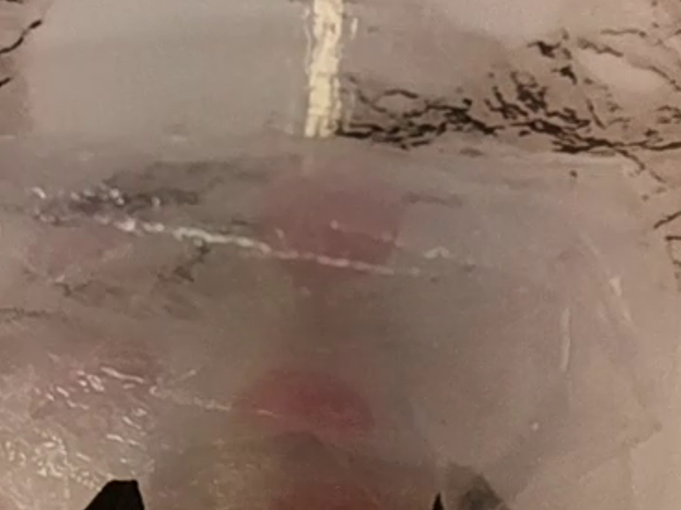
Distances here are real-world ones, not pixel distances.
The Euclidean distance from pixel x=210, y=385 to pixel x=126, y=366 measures 1.6 cm.
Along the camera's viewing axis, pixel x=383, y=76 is 11.0 cm out.
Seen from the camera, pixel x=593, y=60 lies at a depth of 10.9 cm.
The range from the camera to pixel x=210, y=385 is 11.3 cm.
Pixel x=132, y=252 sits 11.2 cm from the camera.
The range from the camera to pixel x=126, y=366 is 11.3 cm.
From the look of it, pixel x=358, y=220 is 11.1 cm from the camera.
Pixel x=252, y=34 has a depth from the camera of 11.0 cm.
